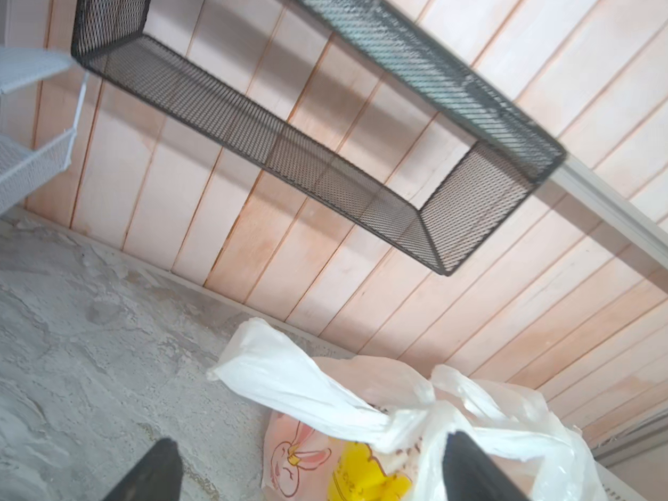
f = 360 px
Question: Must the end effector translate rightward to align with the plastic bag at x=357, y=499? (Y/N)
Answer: Y.

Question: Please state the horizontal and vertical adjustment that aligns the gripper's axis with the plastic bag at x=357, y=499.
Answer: Right by 3 cm / down by 19 cm.

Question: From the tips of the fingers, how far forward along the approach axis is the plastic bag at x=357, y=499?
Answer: 10 cm.

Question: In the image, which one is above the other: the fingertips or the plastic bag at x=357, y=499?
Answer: The fingertips.

